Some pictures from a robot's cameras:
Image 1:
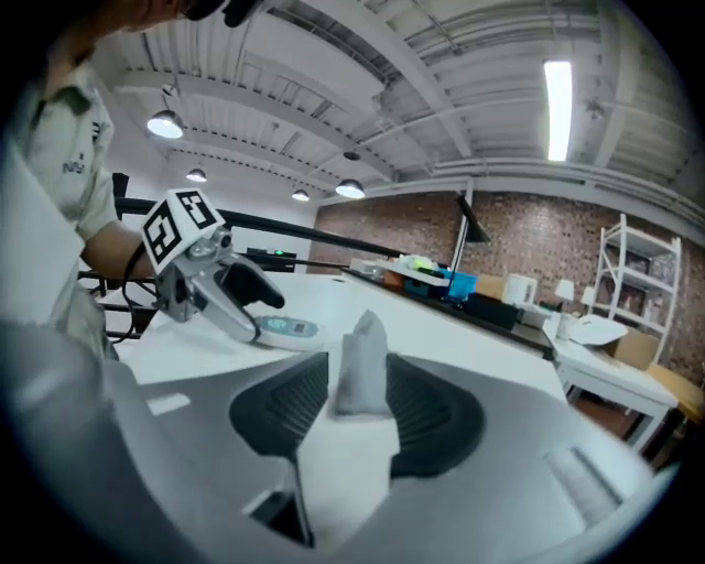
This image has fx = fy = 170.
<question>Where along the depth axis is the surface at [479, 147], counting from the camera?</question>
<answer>1.81 meters, roughly.</answer>
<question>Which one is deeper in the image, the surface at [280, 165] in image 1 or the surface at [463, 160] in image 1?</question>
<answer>The surface at [280, 165] in image 1 is the more distant one.</answer>
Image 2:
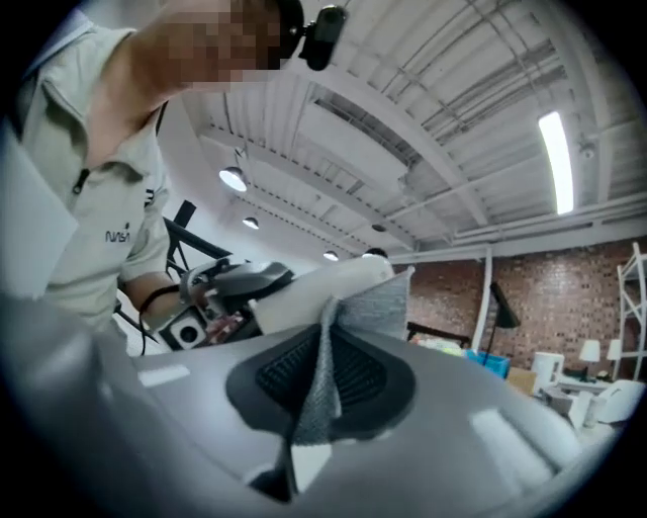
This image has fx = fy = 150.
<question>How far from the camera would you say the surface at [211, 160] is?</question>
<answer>Roughly 3.40 meters from the viewpoint.</answer>
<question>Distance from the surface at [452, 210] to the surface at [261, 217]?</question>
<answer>My estimate is 5.69 meters.</answer>
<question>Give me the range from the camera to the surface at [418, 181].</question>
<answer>Close to 2.05 meters.</answer>
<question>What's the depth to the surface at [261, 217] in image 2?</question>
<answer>It's about 5.42 meters away.</answer>
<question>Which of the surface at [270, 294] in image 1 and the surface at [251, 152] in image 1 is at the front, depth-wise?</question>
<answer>Pretty sure it's the surface at [270, 294] in image 1.</answer>
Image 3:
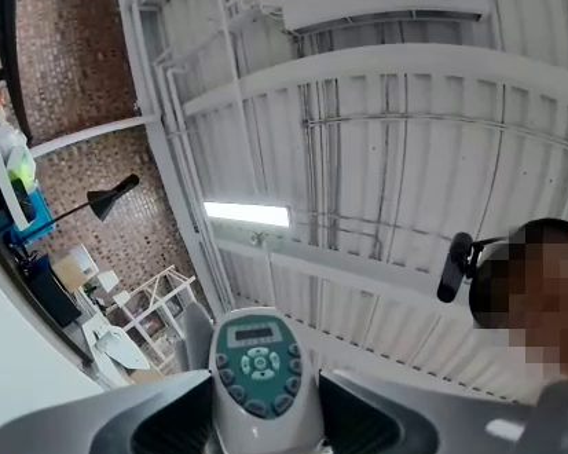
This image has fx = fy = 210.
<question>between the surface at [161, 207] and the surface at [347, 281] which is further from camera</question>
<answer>Farther: the surface at [161, 207]</answer>
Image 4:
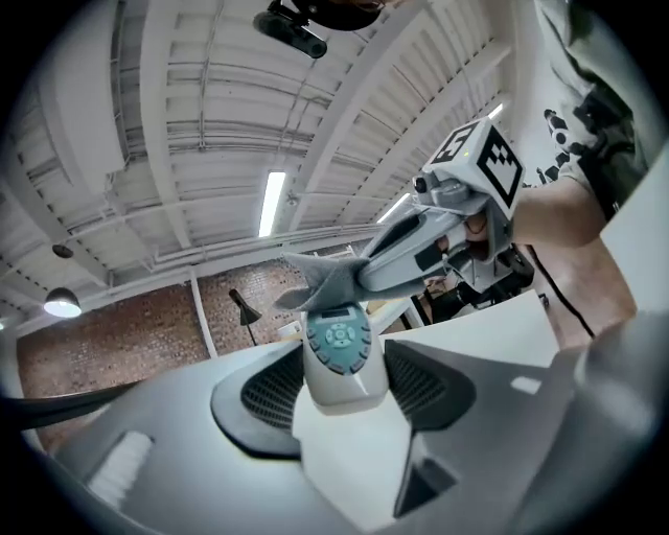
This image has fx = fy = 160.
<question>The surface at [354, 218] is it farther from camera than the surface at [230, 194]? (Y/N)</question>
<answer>Y</answer>
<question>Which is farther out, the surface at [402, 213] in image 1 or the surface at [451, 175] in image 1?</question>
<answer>The surface at [402, 213] in image 1 lies farther out.</answer>
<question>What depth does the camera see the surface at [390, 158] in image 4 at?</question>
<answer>Approximately 2.73 meters.</answer>
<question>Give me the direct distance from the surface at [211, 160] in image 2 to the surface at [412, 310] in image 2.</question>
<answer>Somewhere around 6.54 meters.</answer>
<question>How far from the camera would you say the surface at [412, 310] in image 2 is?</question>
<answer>The depth is 2.94 meters.</answer>
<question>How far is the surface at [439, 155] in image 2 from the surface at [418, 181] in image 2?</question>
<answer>approx 0.73 meters</answer>
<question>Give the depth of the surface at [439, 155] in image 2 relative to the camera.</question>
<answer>Roughly 1.33 meters from the viewpoint.</answer>
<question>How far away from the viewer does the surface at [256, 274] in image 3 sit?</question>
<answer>The depth is 3.45 meters.</answer>
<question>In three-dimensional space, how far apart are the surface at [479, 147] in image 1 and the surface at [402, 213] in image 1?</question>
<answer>About 1.95 meters, straight-line.</answer>
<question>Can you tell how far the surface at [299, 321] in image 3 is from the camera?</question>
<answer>3.37 meters.</answer>
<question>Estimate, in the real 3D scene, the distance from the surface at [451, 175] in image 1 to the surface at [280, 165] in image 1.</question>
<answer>About 4.07 meters, straight-line.</answer>
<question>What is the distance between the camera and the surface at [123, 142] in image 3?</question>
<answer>Estimated at 2.19 meters.</answer>
